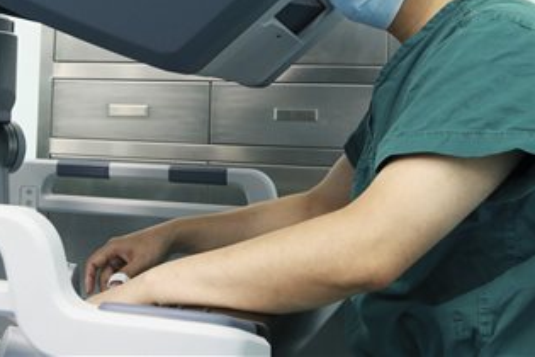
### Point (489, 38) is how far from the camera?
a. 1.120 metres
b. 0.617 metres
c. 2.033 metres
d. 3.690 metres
c.

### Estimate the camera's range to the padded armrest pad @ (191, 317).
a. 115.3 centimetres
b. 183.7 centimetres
b.

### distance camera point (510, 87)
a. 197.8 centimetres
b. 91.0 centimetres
a.

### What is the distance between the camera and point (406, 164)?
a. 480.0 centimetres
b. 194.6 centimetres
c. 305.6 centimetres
b.

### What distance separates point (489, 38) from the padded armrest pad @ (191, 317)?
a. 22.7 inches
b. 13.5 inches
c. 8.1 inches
a.

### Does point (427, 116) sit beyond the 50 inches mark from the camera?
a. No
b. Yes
b.

